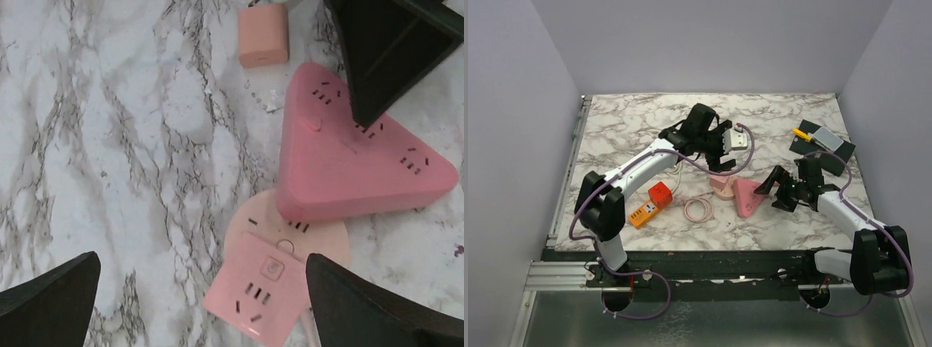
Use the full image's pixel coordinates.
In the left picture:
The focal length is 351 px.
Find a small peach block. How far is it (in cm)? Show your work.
Location: (261, 37)
Edge pixels: (239, 37), (288, 34)
Span in the image = sqrt((288 - 239)^2 + (37 - 34)^2) = 49 px
Real span ≈ 4.2 cm
Distance from the camera = focal length * real span / span in the image = 351 * 4.2 / 49 = 30.1 cm
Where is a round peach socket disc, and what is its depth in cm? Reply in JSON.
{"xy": [331, 241], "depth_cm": 27.4}
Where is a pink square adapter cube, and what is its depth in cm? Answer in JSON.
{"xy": [264, 288], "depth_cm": 22.5}
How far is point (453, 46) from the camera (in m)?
0.165
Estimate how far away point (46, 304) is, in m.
0.104
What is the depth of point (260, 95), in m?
0.323
